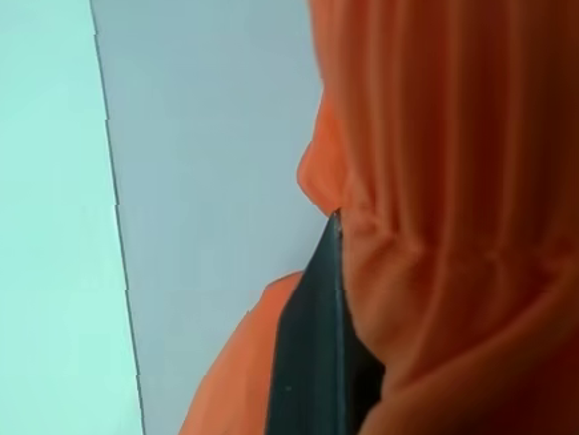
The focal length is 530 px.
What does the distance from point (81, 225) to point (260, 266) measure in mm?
143

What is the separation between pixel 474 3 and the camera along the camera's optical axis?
0.07 metres

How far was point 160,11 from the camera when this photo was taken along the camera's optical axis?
0.35 metres

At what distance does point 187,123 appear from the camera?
329 mm

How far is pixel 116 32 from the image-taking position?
37.3 centimetres

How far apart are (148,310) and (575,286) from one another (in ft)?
0.95

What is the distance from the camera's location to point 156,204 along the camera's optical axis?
13.20 inches

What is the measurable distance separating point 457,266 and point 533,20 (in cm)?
3.6

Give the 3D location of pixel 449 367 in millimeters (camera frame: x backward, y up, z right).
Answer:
(-71, -20, 22)

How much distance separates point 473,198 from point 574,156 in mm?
15

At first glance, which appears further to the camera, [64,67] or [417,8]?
[64,67]

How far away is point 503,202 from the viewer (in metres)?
0.07

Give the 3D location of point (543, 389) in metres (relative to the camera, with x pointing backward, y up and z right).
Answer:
(-0.072, -0.024, 0.035)

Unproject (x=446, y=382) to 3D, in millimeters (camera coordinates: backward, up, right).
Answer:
(-70, -22, 21)

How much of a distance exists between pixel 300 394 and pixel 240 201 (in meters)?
0.23

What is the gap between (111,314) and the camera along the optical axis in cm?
34.2

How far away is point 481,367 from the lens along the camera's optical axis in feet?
0.23

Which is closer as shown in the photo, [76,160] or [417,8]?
[417,8]

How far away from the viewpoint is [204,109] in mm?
323

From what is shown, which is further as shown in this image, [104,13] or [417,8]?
[104,13]

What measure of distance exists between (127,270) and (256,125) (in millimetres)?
125
